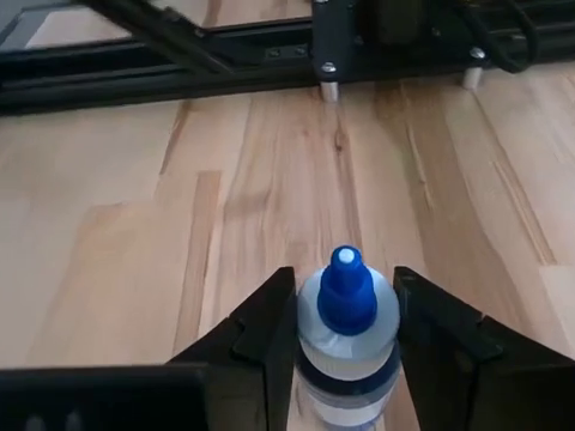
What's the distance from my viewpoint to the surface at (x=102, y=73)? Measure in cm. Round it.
roughly 33 centimetres
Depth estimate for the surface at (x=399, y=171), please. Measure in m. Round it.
roughly 0.24 metres
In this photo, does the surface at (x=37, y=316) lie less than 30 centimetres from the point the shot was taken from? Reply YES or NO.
YES
